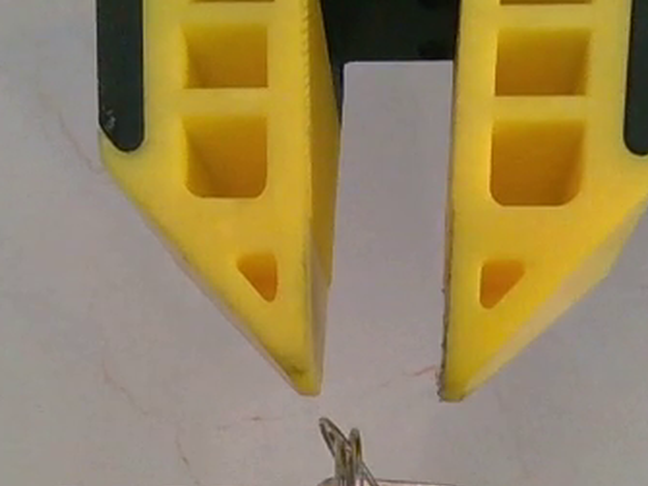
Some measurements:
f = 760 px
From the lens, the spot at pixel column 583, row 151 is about 9 cm away.
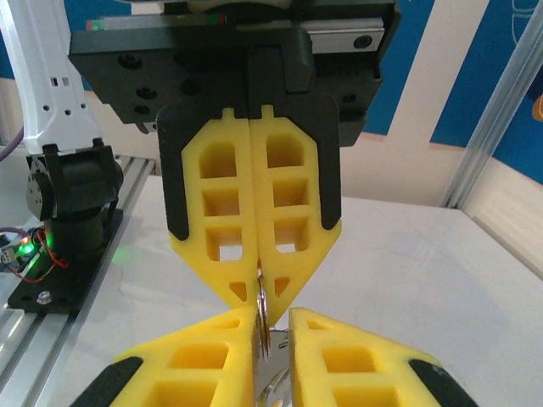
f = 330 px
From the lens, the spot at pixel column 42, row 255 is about 39 cm away.
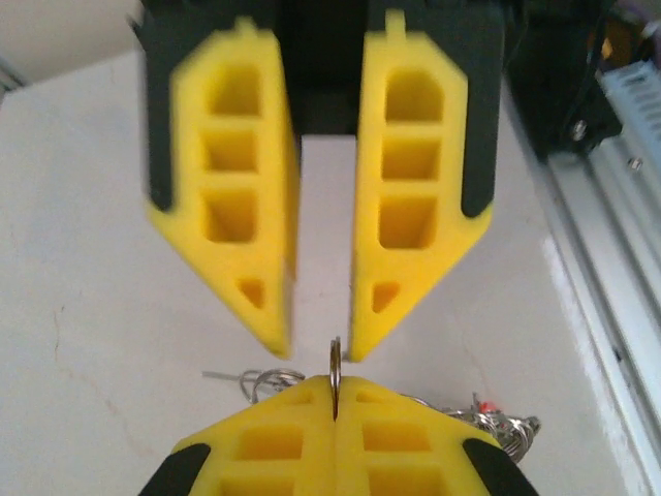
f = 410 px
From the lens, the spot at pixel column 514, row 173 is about 35 cm away.
